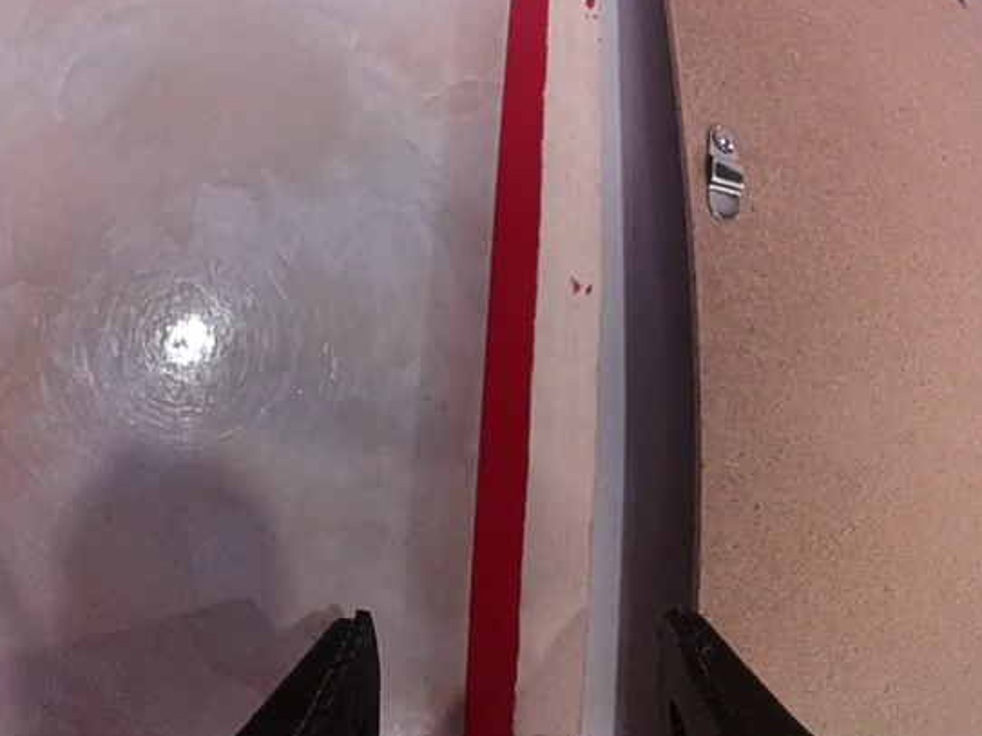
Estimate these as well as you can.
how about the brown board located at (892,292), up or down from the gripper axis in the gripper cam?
Up

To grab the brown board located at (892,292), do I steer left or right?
Right

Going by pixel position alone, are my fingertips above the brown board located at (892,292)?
No

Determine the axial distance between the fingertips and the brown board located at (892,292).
9.5 cm

